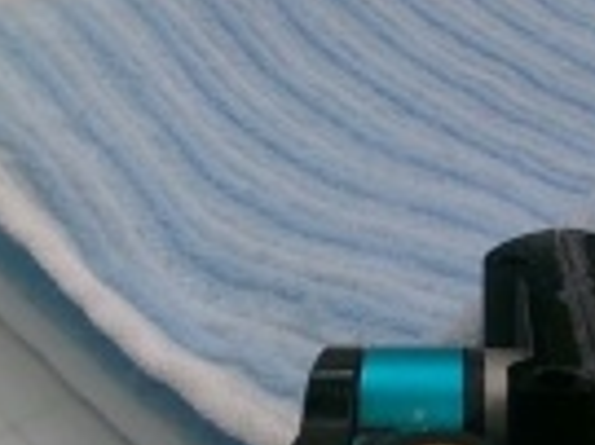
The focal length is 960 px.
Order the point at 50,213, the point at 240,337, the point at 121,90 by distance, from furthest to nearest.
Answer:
the point at 121,90, the point at 50,213, the point at 240,337

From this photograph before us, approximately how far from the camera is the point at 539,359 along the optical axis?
0.083 meters

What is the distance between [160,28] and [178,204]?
0.069 meters

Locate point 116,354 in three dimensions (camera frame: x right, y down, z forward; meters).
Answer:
(-0.032, 0.024, 0.181)

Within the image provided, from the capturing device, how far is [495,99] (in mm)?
257

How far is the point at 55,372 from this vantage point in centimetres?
18.2

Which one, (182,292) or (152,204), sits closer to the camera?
(182,292)

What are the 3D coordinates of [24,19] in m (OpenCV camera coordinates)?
(-0.067, -0.051, 0.259)

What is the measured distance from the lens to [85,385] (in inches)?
7.04

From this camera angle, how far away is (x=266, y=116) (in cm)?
24.4

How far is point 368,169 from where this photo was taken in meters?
0.229

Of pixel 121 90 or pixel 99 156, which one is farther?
pixel 121 90

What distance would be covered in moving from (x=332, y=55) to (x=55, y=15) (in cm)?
7.1

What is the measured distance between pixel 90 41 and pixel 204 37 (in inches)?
1.15

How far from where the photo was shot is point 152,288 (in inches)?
7.72

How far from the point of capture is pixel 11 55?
0.248 m

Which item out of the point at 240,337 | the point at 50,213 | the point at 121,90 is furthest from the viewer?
the point at 121,90

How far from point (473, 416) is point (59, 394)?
0.111 metres

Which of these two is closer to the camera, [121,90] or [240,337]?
[240,337]

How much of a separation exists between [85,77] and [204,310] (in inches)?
3.28

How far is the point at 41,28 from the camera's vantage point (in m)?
0.258

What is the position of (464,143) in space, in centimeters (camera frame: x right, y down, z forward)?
(4.3, -2.0, 24.1)
